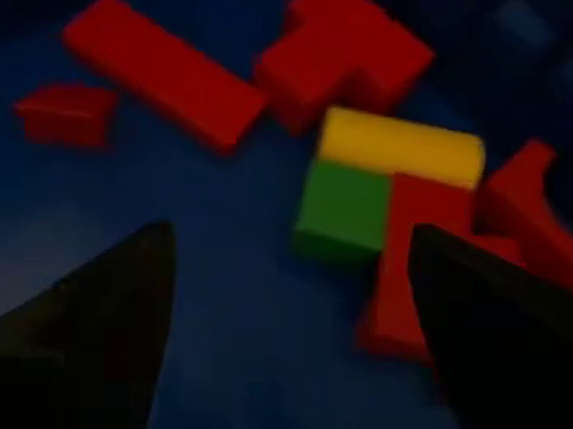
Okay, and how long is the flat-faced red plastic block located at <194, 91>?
Approximately 0.090 m

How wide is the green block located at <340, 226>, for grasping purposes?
Approximately 0.030 m

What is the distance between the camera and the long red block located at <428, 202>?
Approximately 0.189 m

